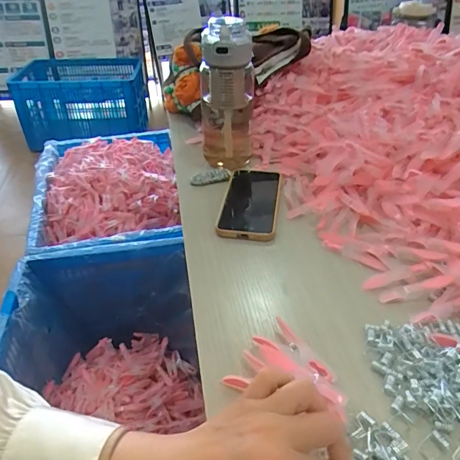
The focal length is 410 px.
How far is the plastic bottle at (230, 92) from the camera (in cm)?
61.9
